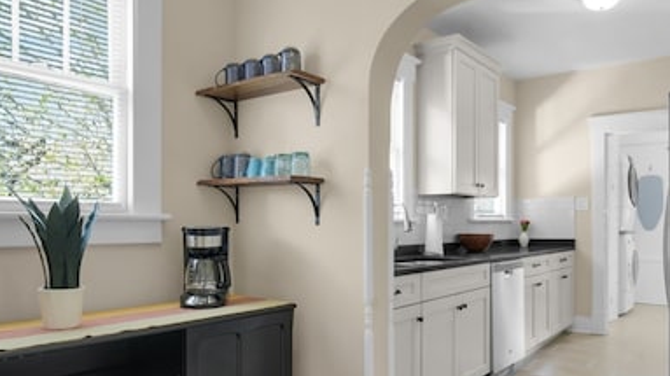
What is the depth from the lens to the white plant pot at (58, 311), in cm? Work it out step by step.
Edges: (39, 308), (83, 308)
True size across the line of sight ~ 14.8 cm
Size in pixels = 83 - 39 = 44 px
Focal length ~ 520 px
Distance from the camera = focal length * true size / size in pixels = 520 * 14.8 / 44 = 174.9 cm
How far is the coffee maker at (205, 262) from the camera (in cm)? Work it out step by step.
Edges: (206, 226), (205, 308)
True size across the line of sight ~ 35.6 cm
Size in pixels = sqrt((206 - 205)**2 + (308 - 226)**2) = 82 px
Distance from the camera = focal length * true size / size in pixels = 520 * 35.6 / 82 = 225.8 cm
